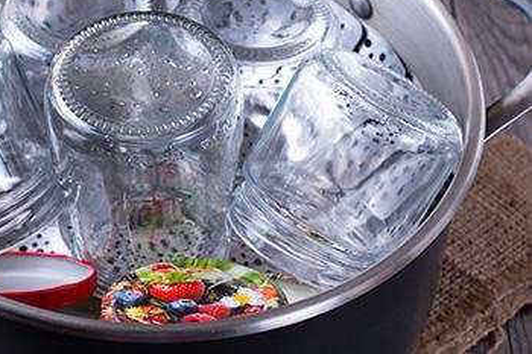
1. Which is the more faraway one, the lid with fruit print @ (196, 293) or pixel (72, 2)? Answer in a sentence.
The farther one is pixel (72, 2).
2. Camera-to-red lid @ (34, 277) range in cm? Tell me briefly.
75.5cm.
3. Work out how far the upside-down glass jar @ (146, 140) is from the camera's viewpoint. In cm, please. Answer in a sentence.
It's roughly 73.2cm from the lens.
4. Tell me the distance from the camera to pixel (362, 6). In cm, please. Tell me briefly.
Estimated at 82.7cm.
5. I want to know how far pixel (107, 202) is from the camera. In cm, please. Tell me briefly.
About 76.4cm.
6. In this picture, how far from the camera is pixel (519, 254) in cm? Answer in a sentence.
That's 86.9cm.
